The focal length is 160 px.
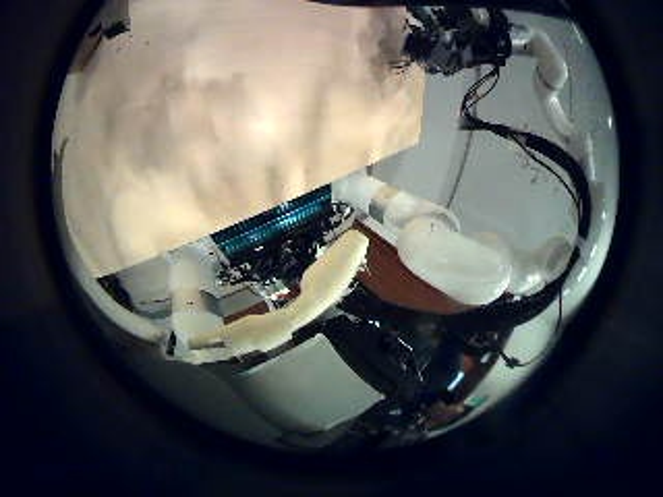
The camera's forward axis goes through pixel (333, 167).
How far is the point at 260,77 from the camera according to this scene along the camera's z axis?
0.20m

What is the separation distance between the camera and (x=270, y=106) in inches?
9.11

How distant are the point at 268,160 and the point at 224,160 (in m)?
0.07

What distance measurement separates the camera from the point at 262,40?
18.0cm

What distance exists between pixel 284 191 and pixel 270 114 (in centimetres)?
15.0

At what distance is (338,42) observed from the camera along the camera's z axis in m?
0.26

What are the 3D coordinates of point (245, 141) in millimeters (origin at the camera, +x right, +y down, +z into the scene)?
(-140, -41, 226)

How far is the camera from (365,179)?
16.84 inches

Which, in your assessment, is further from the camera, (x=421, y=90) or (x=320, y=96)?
(x=421, y=90)

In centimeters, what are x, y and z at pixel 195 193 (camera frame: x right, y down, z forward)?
(-22.1, 4.1, 19.7)

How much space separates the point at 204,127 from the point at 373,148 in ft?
1.29

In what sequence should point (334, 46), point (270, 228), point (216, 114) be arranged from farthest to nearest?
point (270, 228), point (334, 46), point (216, 114)

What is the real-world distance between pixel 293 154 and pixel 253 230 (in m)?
0.22

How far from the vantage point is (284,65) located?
0.715 ft

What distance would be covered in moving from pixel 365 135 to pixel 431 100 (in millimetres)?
857

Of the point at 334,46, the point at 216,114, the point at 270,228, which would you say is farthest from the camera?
the point at 270,228

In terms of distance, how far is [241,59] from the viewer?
0.18 m

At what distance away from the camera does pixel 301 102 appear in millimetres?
262

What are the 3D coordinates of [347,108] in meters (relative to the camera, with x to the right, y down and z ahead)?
(0.028, -0.129, 0.329)

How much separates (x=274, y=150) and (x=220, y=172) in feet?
0.32

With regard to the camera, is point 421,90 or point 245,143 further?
point 421,90

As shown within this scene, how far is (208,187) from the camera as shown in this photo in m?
0.21
